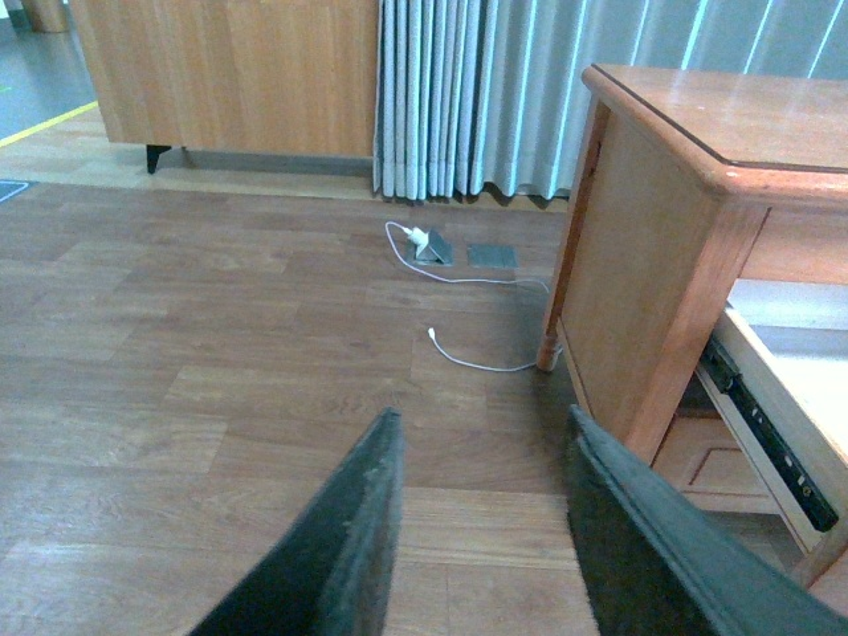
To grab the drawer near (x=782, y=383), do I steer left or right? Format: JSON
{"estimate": "right"}
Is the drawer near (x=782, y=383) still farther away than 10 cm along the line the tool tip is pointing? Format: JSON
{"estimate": true}
